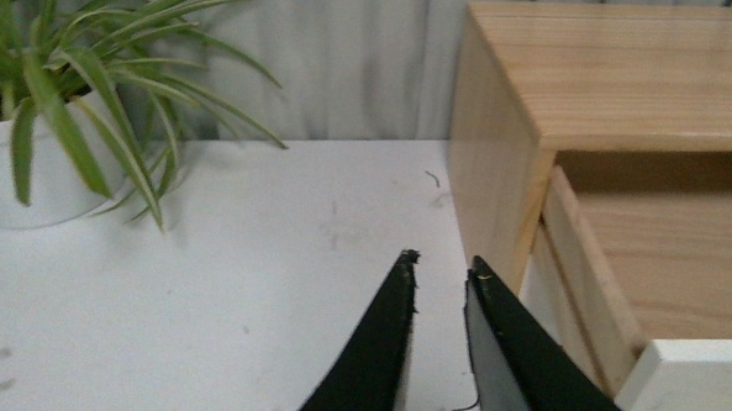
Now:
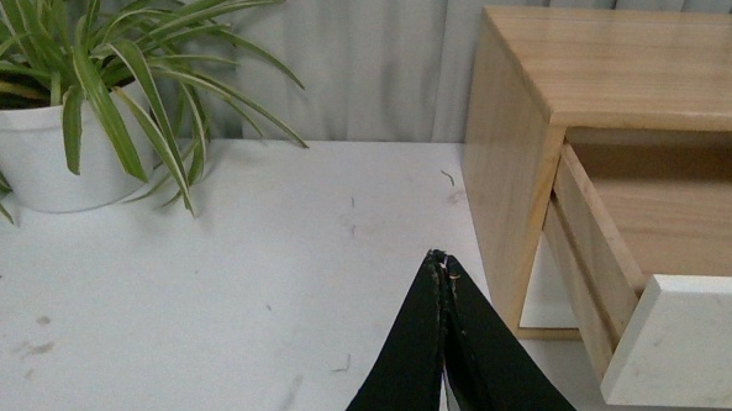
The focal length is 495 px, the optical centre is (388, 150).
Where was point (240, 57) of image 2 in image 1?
[211, 56]
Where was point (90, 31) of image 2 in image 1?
[46, 33]
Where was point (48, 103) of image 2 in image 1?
[0, 115]
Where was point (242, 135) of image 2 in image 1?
[218, 135]
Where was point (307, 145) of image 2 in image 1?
[287, 145]
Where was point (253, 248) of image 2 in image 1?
[229, 263]
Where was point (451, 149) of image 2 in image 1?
[436, 147]
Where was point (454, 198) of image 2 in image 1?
[440, 201]
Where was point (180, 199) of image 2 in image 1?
[150, 213]
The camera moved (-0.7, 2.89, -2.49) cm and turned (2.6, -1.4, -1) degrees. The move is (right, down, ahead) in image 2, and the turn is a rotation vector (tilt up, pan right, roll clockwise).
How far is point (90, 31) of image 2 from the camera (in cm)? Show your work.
In image 1: (46, 33)
Lens distortion: small
Without the rotation = (46, 33) rotated by (-2.6, 1.4, 1) degrees = (69, 53)
Parallax in y = 53 - 31 = 22 px
Pixels from centre = 53 - 150 = -97 px
Depth = (focal length × move down - pixels from centre × move ahead) / parallax = (495 × 2.89 - (-97) × (-2.49)) / 22 = (1430.55 - 241.53) / 22 = 1189.02 / 22 = 54.0 cm
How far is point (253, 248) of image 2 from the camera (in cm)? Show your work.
In image 1: (229, 263)
Lens distortion: small
Without the rotation = (229, 263) rotated by (-2.6, 1.4, 1) degrees = (238, 283)
Parallax in y = 283 - 248 = 35 px
Pixels from centre = 283 - 150 = 133 px
Depth = (focal length × move down - pixels from centre × move ahead) / parallax = (495 × 2.89 - 133 × (-2.49)) / 35 = (1430.55 - (-331.17)) / 35 = 1761.72 / 35 = 50.3 cm
